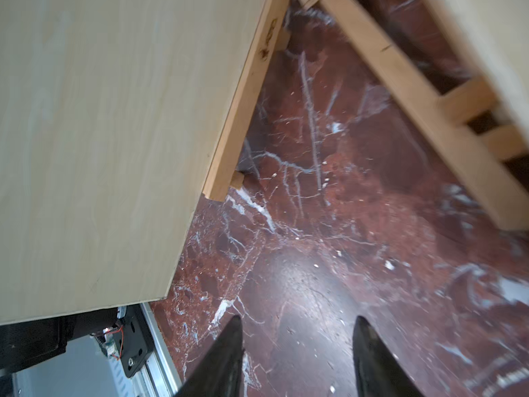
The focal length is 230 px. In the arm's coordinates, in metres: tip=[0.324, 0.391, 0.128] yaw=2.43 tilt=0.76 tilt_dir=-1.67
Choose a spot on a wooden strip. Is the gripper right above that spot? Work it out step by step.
Wooden strip: pixel (504, 141)
Going straight down, the gripper lands at: (363, 275)
Gap right in the picture: about 0.092 m
Gap up in the picture: about 0.086 m
Picture right, in the arm's axes = (cos(yaw), sin(yaw)) = (cos(2.43), sin(2.43)) = (-0.757, 0.653)
Picture up, in the arm's axes = (-sin(yaw), cos(yaw)) = (-0.653, -0.757)
Move = gap right * picture right + gap up * picture up = 0.092 * (-0.757, 0.653) + 0.086 * (-0.653, -0.757) = (-0.126, -0.005) m
New position = tip + move = (0.324, 0.391) + (-0.126, -0.005) = (0.198, 0.386) m
Length of the move = sqrt((-0.126)^2 + (-0.005)^2) = 0.126 m
Lined up (within 0.02 m)? 0.126 >= 0.02, so no
